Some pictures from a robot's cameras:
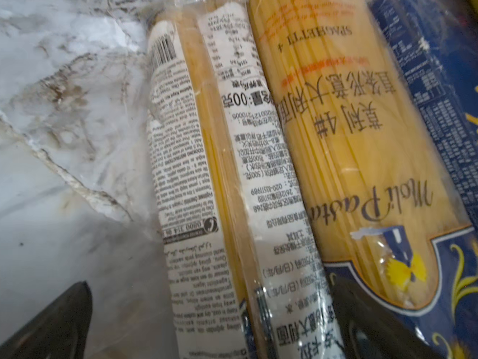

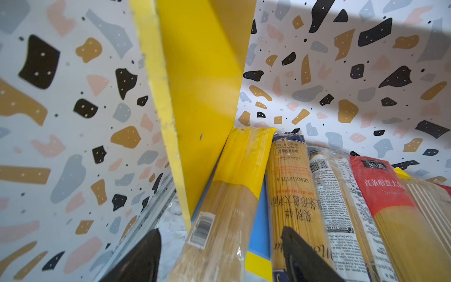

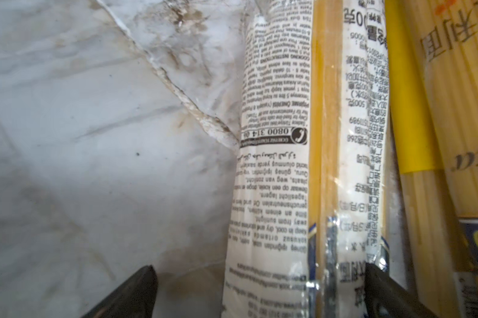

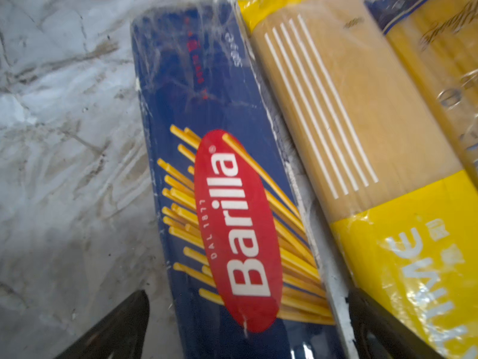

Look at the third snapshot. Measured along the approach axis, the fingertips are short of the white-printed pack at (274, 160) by 1.6 cm.
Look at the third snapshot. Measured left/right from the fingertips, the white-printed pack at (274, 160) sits 0.7 cm right.
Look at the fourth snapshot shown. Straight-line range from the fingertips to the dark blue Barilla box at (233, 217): 3.9 cm.
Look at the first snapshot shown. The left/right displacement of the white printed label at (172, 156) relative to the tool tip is 2.1 cm left.
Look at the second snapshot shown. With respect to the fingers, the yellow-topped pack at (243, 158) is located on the right.
